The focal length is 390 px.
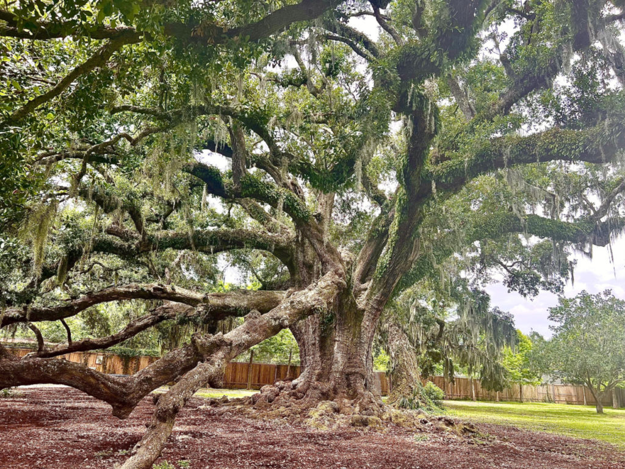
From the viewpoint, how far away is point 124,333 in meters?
8.20

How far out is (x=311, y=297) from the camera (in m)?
7.49

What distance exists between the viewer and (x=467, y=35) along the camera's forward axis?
5.88 m

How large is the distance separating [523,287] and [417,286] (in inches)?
131

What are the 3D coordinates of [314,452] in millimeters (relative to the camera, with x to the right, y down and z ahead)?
(27, 2766, 4930)

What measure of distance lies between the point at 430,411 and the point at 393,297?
3.26 metres

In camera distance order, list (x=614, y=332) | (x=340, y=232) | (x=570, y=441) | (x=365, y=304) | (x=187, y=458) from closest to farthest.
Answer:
(x=187, y=458) → (x=570, y=441) → (x=365, y=304) → (x=340, y=232) → (x=614, y=332)

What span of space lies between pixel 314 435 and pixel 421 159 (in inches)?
212

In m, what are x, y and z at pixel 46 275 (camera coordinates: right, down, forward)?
(-6.19, 0.95, 9.05)

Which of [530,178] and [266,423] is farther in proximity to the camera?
[530,178]

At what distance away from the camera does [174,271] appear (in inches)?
454

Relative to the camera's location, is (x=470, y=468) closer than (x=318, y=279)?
Yes

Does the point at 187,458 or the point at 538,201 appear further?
the point at 538,201

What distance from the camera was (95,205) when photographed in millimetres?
8578

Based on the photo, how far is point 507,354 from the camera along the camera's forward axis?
3650 centimetres

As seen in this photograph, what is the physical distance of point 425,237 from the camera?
30.9 feet

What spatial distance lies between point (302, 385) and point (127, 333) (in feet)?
13.3

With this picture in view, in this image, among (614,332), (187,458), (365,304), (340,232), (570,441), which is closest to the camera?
(187,458)

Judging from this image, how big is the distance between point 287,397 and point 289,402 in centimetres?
35

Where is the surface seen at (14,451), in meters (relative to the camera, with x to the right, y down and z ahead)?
(-3.14, 2.29, 4.10)

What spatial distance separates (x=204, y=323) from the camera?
10008mm

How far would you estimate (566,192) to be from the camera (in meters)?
10.6

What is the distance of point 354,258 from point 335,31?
6.09m
